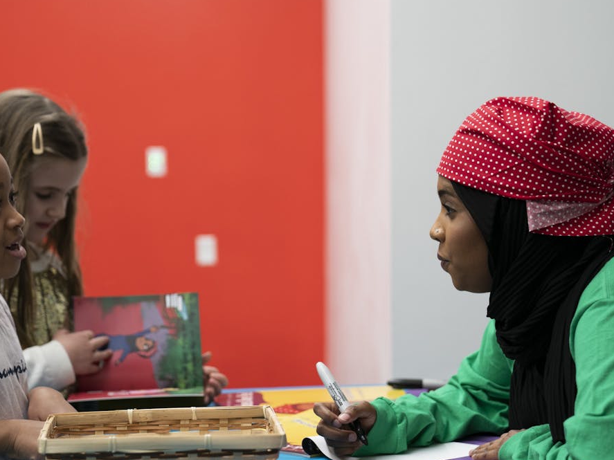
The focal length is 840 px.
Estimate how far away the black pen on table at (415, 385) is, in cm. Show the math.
Opposite edges: (386, 382), (442, 385)
Actual size ≈ 12.2 cm
Size in pixels = √((442 - 386)² + (385 - 382)²) = 56 px
Distance = focal length · actual size / size in pixels = 840 · 12.2 / 56 = 183.0 cm
